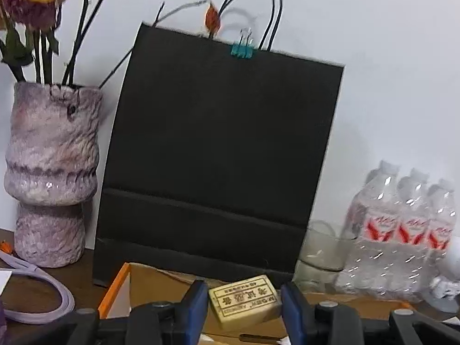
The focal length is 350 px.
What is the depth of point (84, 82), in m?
0.452
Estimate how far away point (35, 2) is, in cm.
24.0
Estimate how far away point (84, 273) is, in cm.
42.9
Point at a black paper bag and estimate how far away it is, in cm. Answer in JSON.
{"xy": [218, 144], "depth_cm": 39.5}
